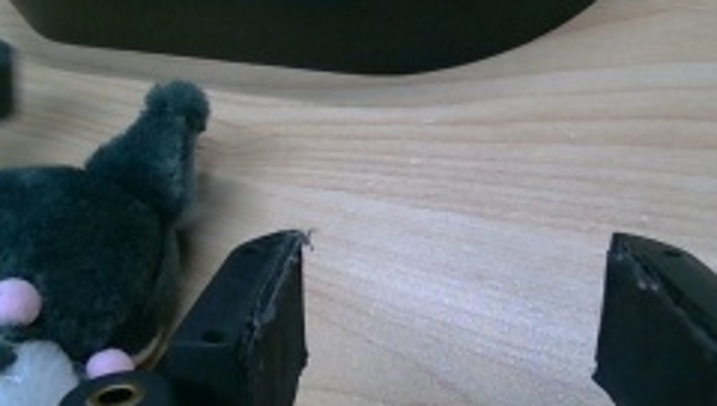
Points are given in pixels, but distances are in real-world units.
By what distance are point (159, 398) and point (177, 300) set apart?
4.65 inches

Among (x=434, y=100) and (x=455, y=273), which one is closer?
(x=455, y=273)

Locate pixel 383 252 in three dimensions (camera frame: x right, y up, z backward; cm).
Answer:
(0.7, -1.3, -17.0)

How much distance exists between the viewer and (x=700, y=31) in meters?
0.18

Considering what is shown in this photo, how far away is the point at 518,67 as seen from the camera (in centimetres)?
19.7

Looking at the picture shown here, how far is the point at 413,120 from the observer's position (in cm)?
19.7

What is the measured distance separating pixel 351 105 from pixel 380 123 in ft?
0.05

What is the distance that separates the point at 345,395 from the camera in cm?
14.8

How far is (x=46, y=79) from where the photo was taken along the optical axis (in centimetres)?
28.0

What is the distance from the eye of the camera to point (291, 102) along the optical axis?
22.0 centimetres

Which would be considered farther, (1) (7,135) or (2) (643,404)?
(1) (7,135)

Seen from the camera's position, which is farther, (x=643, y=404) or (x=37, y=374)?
(x=37, y=374)

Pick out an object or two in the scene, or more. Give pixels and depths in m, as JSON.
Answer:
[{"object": "toy", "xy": [22, 273], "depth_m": 0.151}]

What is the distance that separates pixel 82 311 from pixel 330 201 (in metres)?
0.07

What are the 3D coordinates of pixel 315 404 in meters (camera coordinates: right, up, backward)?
(-0.010, -0.047, -0.149)

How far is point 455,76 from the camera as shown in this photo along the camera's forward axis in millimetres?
203

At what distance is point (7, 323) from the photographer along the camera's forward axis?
14.4 cm

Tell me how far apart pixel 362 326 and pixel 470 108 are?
75 mm
